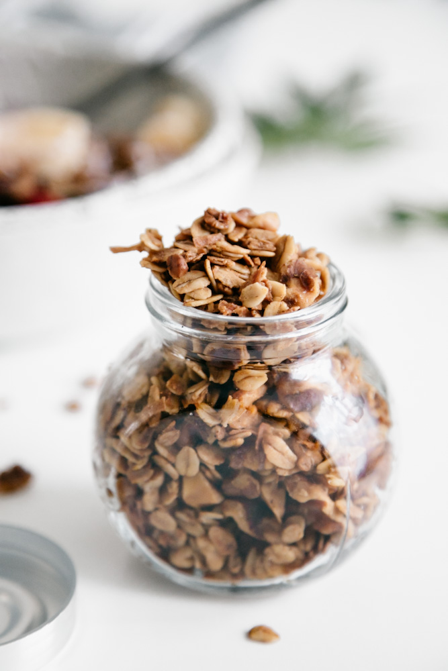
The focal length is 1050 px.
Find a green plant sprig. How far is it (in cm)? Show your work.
Pixel: (324, 119)
Endpoints: (255, 125), (376, 121)
Size in the image = √((376 - 255)² + (125 - 121)²) = 121 px
True size ≈ 6.5 cm
Depth = focal length · true size / size in the image = 1050 · 6.5 / 121 = 56.4 cm
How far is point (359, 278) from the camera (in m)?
0.42
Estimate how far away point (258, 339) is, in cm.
22.7
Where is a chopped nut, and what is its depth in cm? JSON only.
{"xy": [199, 492], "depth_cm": 23.0}
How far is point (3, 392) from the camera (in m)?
0.34
